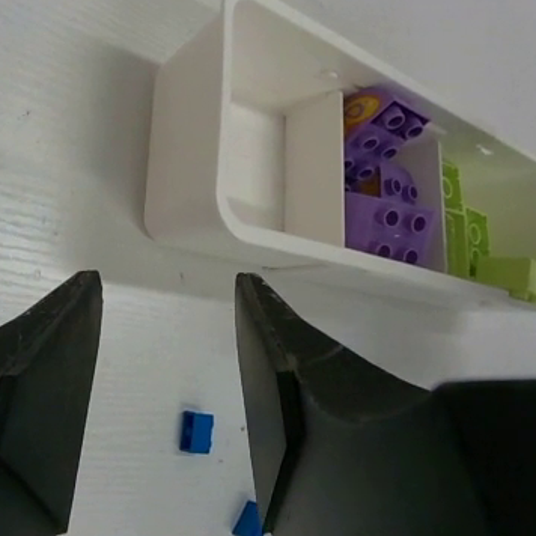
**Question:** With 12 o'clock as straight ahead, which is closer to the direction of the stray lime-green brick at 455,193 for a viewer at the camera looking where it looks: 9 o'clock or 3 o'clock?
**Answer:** 3 o'clock

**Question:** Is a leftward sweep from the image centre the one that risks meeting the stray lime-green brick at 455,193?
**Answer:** no

